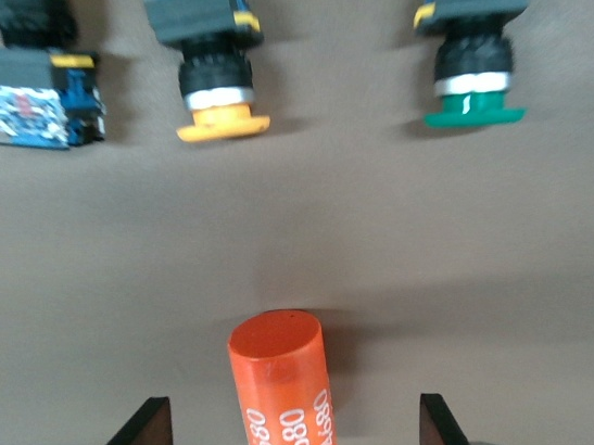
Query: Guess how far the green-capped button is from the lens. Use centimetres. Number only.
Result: 15.5
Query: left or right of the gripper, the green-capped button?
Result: right
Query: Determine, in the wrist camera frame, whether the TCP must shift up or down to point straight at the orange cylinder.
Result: down
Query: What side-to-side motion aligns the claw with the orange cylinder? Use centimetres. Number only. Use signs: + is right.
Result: -0.9
